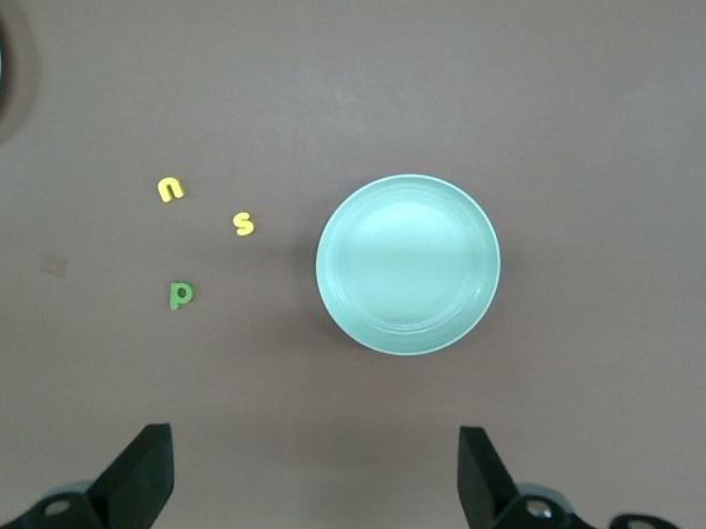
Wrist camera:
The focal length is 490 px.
depth of the green plate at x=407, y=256 = 0.54m
planar TCP move to the green plate = 0.07m to the right / 0.02m up
